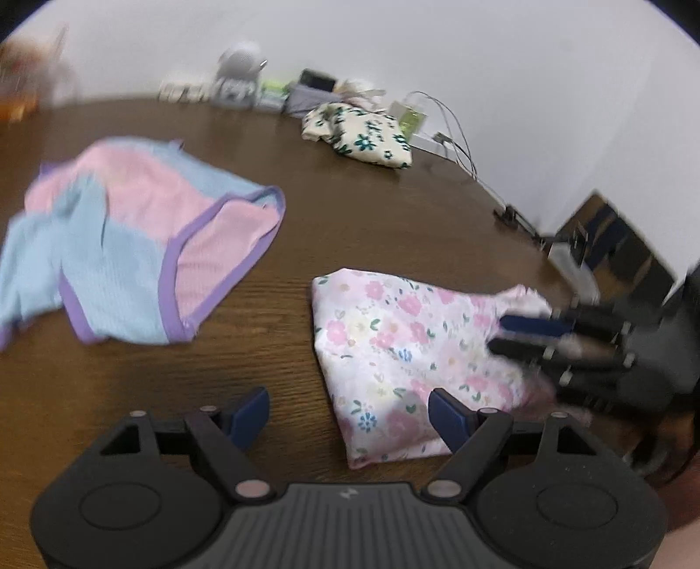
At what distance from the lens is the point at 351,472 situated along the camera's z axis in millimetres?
167

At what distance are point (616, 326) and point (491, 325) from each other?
11.1 centimetres

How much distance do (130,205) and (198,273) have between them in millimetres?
89

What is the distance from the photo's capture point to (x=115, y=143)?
0.239 metres

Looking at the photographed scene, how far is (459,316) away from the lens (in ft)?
0.803

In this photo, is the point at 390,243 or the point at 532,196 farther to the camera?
the point at 532,196

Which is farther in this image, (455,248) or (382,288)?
(455,248)

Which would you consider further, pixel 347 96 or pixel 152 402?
pixel 347 96

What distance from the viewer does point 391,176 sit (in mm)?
477

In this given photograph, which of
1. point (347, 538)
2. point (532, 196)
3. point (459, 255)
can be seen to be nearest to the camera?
point (347, 538)

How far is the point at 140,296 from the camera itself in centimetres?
17.3

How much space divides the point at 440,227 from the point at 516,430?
1.199ft

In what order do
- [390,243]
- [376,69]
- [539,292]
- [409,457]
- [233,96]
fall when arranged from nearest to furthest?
[409,457], [390,243], [539,292], [233,96], [376,69]

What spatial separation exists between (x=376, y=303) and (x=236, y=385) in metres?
0.106

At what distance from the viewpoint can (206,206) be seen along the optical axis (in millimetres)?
252

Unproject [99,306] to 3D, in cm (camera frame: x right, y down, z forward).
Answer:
(-15.0, -0.6, 15.2)

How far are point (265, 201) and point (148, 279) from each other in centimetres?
14.5

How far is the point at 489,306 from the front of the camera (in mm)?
272

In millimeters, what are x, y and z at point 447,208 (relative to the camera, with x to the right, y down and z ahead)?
(153, -169, 476)

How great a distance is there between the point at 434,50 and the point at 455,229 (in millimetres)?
490

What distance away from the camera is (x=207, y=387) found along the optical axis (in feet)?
0.550

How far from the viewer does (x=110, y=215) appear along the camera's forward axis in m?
0.189

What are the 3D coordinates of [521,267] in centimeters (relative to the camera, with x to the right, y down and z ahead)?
(26.5, -7.5, 45.0)
